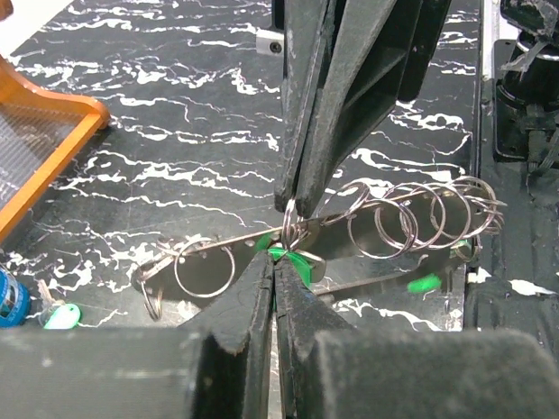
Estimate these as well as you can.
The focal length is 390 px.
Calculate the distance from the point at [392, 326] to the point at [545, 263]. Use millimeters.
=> Somewhere around 134 mm.
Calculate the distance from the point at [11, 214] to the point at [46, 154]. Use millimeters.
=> Somewhere around 98 mm.
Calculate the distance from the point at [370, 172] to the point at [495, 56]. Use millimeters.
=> Somewhere around 231 mm.
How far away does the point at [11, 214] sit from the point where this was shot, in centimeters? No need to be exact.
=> It's 38 cm away.
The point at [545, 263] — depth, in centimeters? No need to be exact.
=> Looks like 30 cm.
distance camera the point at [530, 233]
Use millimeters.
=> Roughly 321 mm.
